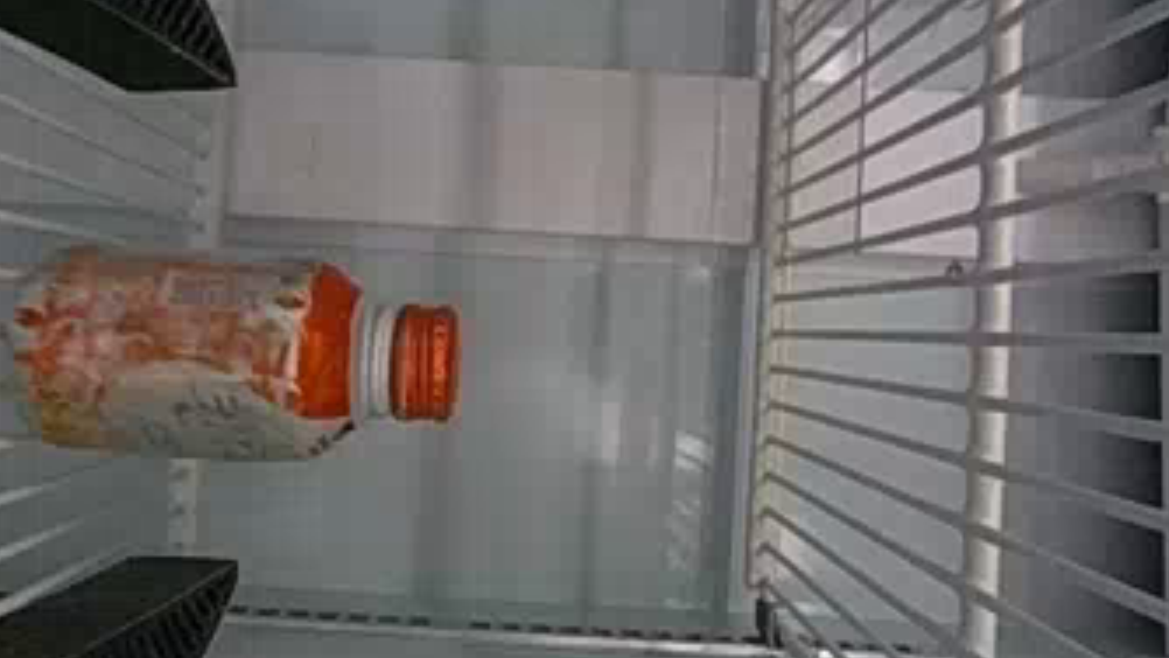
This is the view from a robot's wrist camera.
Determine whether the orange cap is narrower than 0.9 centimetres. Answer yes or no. no
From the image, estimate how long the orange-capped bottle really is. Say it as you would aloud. thirteen centimetres
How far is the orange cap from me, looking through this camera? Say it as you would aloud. twenty-three centimetres
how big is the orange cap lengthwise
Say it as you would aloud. three centimetres
